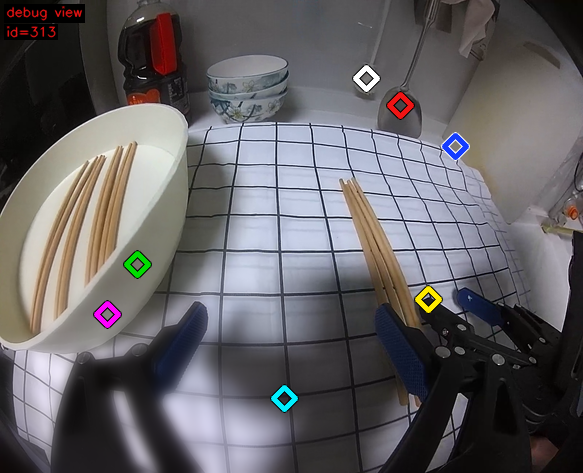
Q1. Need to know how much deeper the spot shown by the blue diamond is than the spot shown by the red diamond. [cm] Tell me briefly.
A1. Something like 9.8 cm.

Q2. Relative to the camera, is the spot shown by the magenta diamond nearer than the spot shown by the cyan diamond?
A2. yes

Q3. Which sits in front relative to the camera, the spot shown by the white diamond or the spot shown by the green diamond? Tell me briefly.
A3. The spot shown by the green diamond is closer to the camera.

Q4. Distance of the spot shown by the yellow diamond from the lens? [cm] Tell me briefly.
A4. 14.9 cm, roughly.

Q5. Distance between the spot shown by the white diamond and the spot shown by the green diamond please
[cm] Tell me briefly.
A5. About 42.8 cm apart.

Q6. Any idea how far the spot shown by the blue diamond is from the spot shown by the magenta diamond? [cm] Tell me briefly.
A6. Just about 62.6 cm.

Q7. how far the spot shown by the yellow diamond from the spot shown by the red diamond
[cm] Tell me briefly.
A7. The distance is about 30.8 cm.

